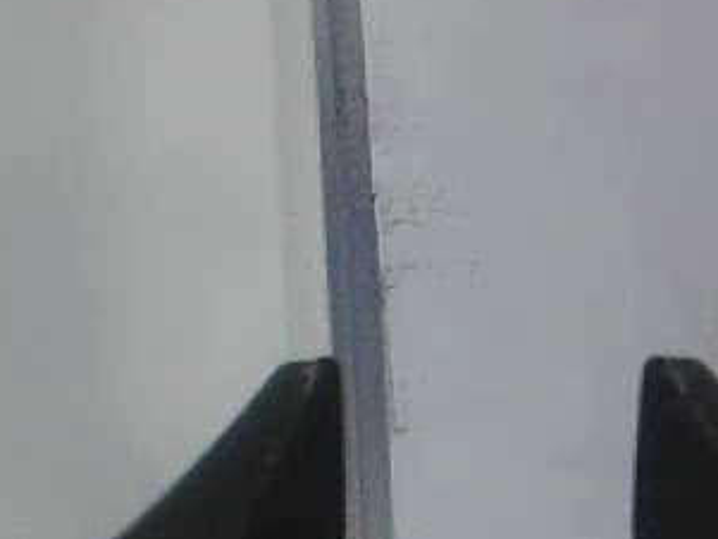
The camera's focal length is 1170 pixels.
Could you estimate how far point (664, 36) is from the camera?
38.7 cm

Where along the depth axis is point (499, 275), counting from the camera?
38.7 cm

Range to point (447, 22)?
39.3 cm

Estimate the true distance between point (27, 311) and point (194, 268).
5.5 cm

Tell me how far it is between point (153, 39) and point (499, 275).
14.2 cm

